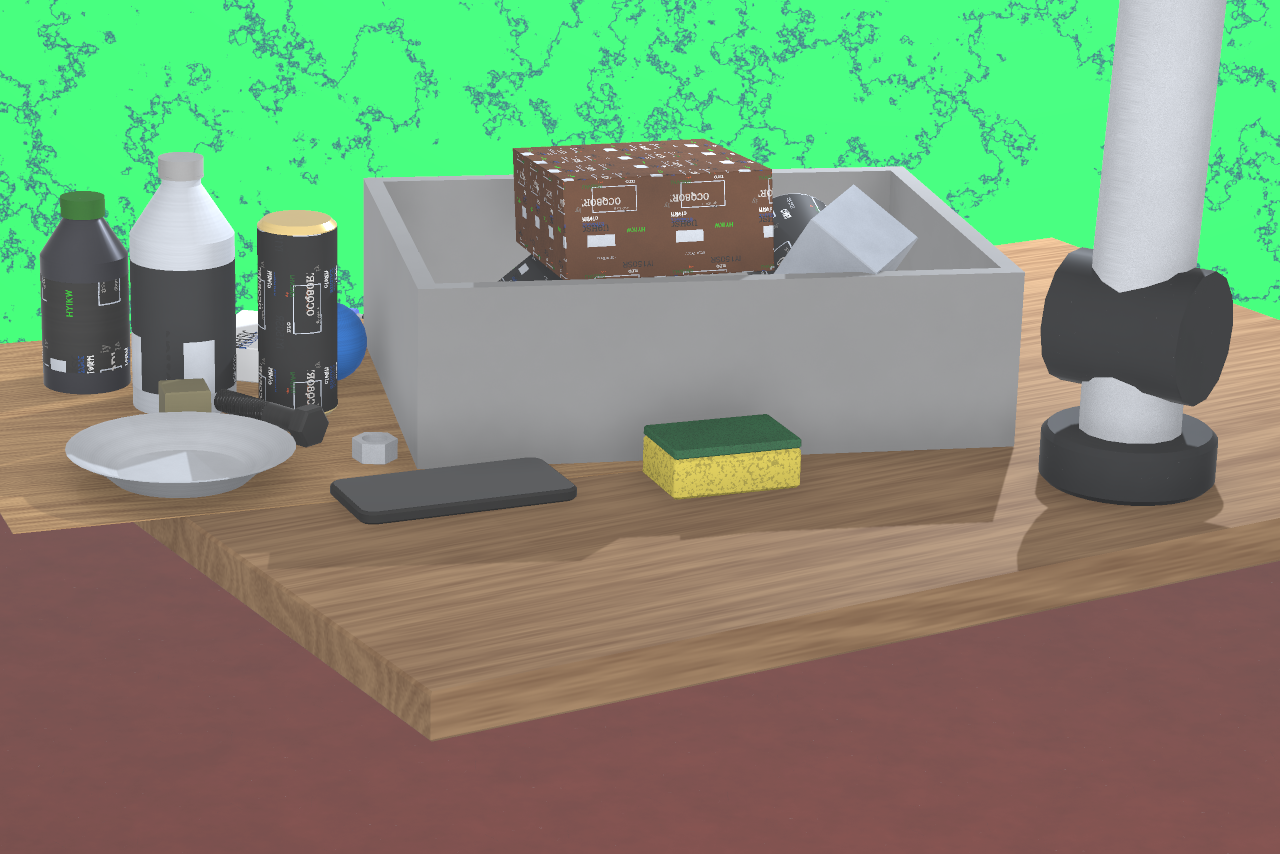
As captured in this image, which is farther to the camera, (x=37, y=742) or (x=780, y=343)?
(x=37, y=742)

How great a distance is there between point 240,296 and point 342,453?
8.261 feet

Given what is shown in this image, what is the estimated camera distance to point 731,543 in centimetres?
202.1

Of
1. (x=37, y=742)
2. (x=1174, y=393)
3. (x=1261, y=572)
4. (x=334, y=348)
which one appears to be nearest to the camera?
(x=1174, y=393)

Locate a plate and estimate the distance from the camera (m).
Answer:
(180, 452), 2.146 m

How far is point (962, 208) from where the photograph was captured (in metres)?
4.556

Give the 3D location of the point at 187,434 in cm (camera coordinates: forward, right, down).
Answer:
(216.1, -29.4, 0.5)

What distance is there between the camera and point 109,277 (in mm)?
2256

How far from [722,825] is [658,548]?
55.45 inches

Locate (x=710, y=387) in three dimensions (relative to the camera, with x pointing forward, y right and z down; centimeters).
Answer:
(216.0, 4.6, -2.6)

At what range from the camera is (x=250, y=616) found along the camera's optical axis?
390.0 centimetres

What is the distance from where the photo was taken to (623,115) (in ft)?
14.900

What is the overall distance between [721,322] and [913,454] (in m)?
0.161

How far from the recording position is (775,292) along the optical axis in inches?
84.61

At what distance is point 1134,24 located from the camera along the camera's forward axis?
2.059 metres

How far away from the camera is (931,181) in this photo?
4547mm

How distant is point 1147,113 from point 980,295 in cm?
18.2

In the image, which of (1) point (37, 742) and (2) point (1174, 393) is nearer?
(2) point (1174, 393)
